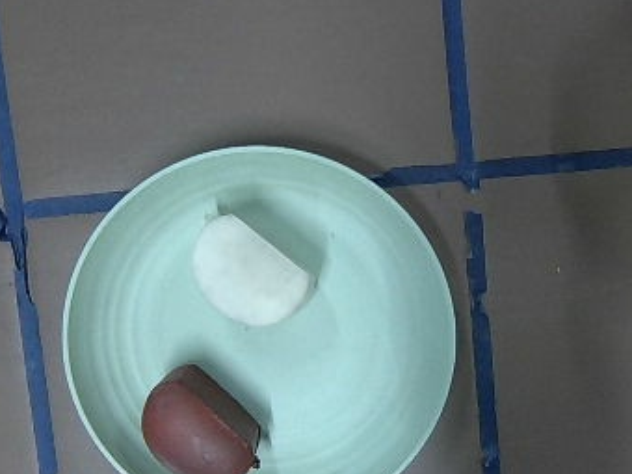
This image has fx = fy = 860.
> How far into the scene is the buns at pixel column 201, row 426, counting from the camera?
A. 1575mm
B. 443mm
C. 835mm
B.
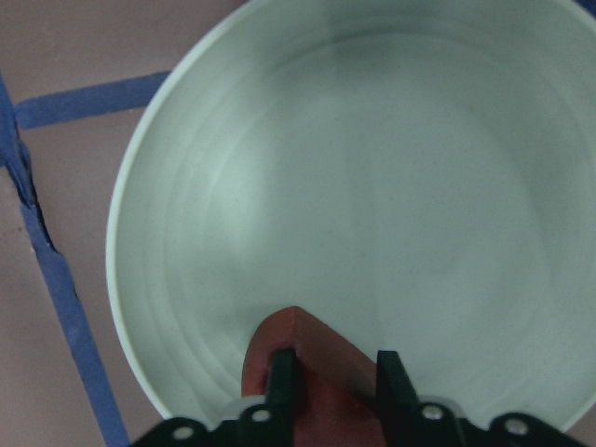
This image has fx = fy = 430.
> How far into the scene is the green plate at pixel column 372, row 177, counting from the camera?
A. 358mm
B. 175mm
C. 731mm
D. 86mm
B.
